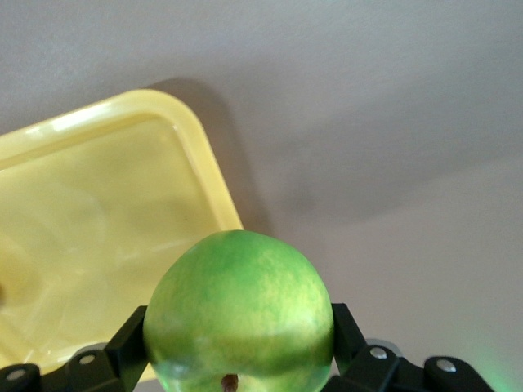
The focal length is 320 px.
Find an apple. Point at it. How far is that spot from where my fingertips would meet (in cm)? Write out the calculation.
Where the fingertips would meet: at (242, 312), depth ≈ 16.4 cm
Apple: at (239, 318), depth ≈ 11.1 cm
Forward = object depth - fingertip depth = 11.1 - 16.4 = -5.3 cm
Right of the fingertips ≈ 0.2 cm
Down from the fingertips ≈ -1.7 cm
Straight-line distance = sqrt(forward^2 + right^2 + down^2) = sqrt((-5.3)^2 + 0.2^2 + (-1.7)^2) = 5.6 cm
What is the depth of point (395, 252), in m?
0.29
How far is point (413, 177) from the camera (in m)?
0.26
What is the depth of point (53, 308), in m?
0.31
